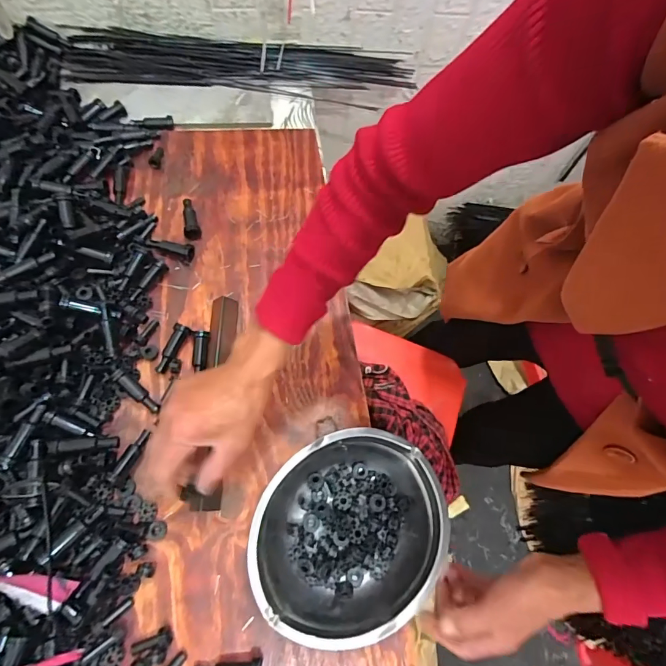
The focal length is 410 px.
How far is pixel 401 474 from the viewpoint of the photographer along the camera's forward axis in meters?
0.494

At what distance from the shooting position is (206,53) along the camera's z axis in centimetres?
76.7

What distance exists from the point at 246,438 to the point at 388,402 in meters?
0.347

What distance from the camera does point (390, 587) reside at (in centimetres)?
44.4

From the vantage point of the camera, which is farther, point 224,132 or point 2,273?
point 224,132

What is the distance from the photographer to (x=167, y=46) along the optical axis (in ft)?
2.490

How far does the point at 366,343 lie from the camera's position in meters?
0.851

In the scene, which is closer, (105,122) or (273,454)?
(273,454)

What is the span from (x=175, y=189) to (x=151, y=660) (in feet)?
1.980

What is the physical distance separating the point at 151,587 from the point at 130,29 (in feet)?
2.960

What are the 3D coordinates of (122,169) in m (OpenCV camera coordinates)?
(-0.327, -0.254, 0.636)

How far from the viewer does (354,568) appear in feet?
1.500

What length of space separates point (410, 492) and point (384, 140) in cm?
38.5

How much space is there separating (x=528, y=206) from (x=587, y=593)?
38.2 cm

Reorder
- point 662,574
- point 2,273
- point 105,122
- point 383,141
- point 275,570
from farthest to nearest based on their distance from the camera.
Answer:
point 105,122
point 2,273
point 275,570
point 662,574
point 383,141

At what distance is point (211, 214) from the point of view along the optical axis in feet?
2.074

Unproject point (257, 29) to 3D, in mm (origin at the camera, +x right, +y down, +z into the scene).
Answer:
(-146, -586, 788)

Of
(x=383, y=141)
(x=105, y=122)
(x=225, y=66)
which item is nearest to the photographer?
(x=383, y=141)

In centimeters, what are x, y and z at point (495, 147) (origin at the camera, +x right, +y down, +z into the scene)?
(10.4, -11.9, 26.2)

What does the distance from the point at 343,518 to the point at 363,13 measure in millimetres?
891

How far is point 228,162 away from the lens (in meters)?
0.676

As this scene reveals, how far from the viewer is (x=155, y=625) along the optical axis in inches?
16.57
